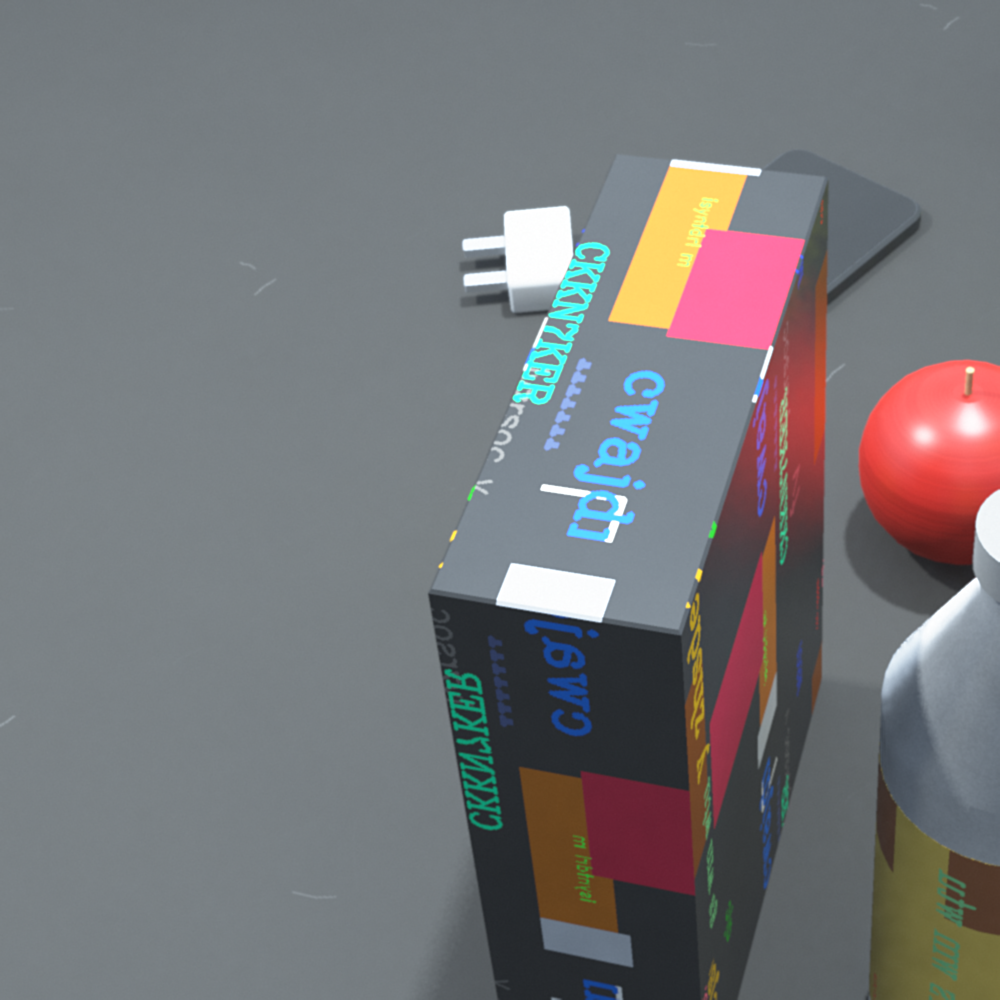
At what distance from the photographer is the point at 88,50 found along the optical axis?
105.4 centimetres

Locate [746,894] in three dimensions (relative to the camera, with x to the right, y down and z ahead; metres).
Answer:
(0.071, 0.114, 0.654)

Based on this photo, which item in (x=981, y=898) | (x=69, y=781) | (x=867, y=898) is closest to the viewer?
(x=981, y=898)

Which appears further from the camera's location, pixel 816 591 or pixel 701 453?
pixel 816 591

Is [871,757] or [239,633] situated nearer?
[871,757]

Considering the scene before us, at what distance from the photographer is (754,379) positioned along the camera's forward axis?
0.549 m

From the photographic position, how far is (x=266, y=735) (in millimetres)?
756

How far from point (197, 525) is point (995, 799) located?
0.378 metres

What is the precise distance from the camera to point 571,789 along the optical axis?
21.62 inches

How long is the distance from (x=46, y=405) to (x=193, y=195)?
0.135 metres

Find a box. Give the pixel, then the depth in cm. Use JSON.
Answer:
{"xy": [646, 590], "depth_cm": 50.5}

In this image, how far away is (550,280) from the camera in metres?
0.882

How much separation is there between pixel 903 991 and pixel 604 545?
17.8 cm

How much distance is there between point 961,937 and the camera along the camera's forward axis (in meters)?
0.574

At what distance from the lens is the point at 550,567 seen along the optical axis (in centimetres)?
51.2

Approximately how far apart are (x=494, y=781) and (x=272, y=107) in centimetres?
52.3

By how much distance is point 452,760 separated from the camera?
0.742 meters

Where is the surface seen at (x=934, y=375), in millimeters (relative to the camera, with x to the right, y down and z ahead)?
(145, -42, 758)
